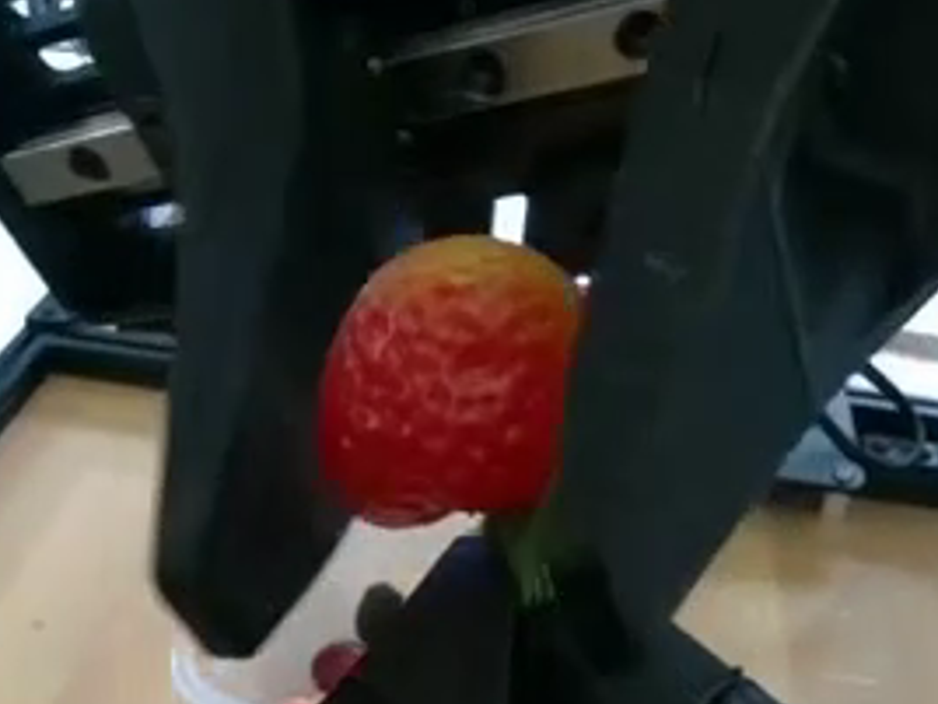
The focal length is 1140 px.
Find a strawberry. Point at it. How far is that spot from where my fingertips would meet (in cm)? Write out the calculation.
Where the fingertips would meet: pixel (511, 589), depth ~ 11.0 cm
Strawberry: pixel (453, 341), depth ~ 10.3 cm
Forward = object depth - fingertip depth = 10.3 - 11.0 = -0.7 cm
Right of the fingertips ~ -0.6 cm
Down from the fingertips ~ -2.4 cm
Straight-line distance = sqrt(forward**2 + right**2 + down**2) = sqrt((-0.7)**2 + (-0.6)**2 + (-2.4)**2) = 2.6 cm
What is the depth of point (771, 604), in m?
0.496
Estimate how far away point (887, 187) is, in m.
0.123
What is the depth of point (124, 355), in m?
0.609
